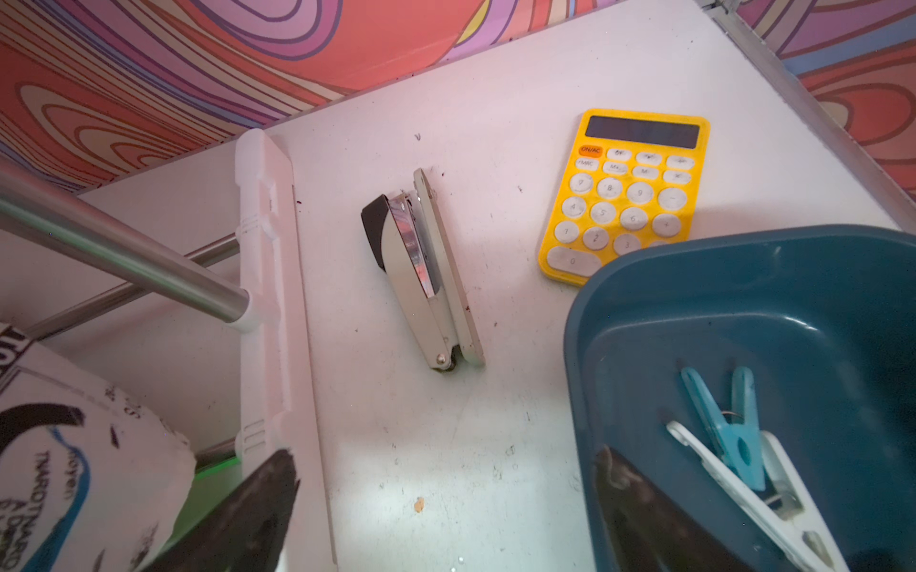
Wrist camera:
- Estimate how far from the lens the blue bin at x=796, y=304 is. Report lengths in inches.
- I'd estimate 7.0 inches.
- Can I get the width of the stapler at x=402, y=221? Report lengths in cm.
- I'd estimate 5.0 centimeters.
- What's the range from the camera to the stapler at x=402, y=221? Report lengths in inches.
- It's about 9.9 inches away.
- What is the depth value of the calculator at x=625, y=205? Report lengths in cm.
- It's roughly 22.5 centimeters from the lens.
